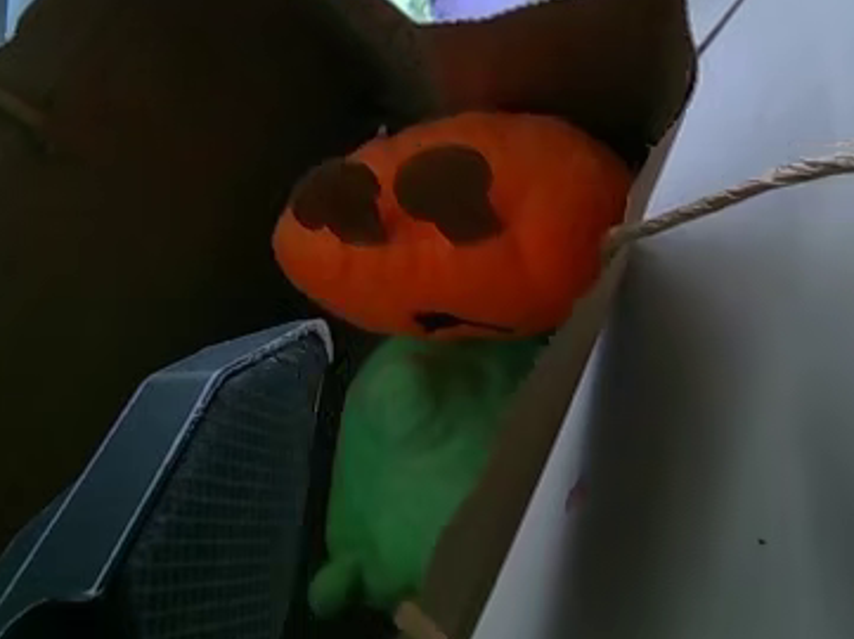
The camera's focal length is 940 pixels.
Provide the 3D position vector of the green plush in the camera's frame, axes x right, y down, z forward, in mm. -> (-32, 33, 224)
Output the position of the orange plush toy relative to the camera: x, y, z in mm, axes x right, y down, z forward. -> (-22, -8, 204)
